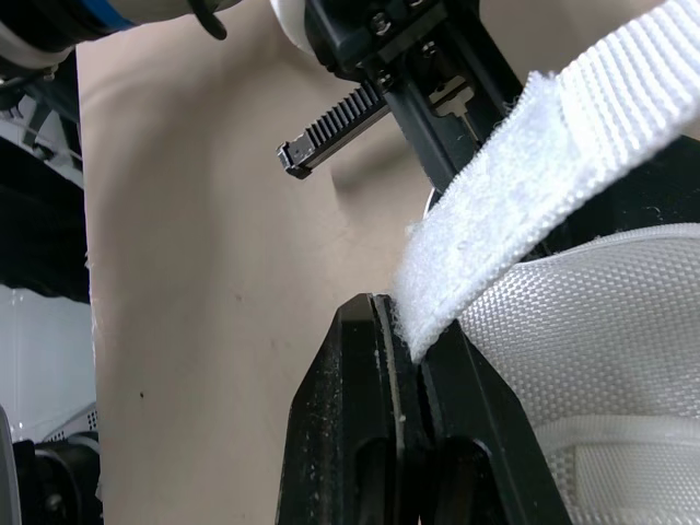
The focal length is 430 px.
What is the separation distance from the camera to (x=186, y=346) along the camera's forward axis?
0.203 metres

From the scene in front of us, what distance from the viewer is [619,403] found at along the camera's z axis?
8.8 cm

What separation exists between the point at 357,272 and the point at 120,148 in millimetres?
181

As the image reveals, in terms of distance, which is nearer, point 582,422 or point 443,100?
point 582,422

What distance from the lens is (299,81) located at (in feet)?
0.688

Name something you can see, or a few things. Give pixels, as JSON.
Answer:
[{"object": "strap", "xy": [515, 186]}]

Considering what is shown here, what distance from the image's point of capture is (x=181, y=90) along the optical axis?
0.248 meters

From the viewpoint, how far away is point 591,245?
9.3 cm

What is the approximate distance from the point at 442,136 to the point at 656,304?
0.209 ft

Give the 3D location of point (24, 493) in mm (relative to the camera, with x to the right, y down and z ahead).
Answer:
(-188, 133, 243)

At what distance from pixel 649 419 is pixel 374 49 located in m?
0.104

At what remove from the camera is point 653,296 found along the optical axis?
0.090 metres

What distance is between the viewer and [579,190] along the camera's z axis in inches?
2.21

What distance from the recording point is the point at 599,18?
0.161m

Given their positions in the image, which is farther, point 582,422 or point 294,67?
point 294,67

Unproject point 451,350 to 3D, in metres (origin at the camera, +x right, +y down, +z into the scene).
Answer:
(0.016, 0.014, 0.067)

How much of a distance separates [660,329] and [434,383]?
5.9cm

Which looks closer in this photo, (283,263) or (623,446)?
(623,446)
